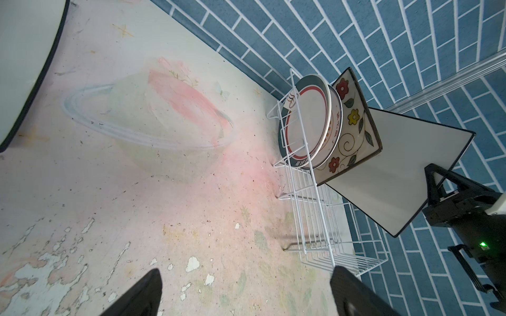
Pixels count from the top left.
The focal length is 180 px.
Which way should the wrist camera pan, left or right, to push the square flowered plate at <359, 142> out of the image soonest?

left

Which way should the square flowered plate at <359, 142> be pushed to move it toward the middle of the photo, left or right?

left

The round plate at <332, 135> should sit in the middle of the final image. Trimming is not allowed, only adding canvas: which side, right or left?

right

